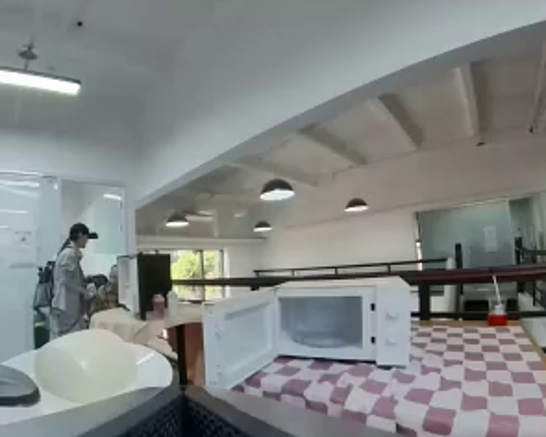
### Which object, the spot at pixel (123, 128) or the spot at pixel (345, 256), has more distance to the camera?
spot at pixel (345, 256)

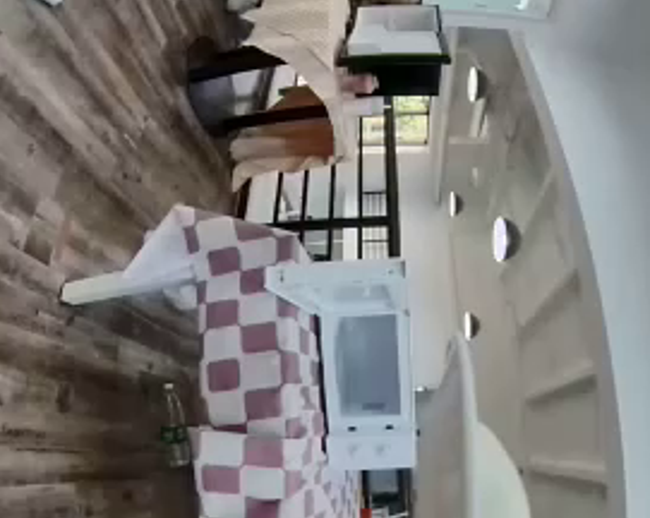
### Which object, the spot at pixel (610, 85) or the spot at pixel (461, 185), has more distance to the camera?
spot at pixel (461, 185)

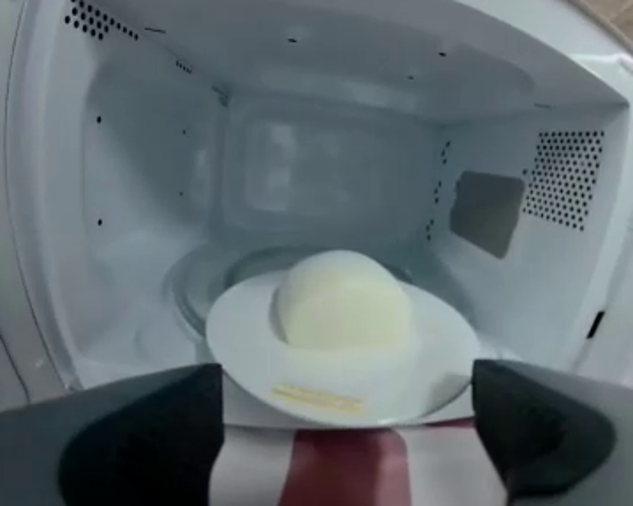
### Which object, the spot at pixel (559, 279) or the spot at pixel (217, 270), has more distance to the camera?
spot at pixel (217, 270)

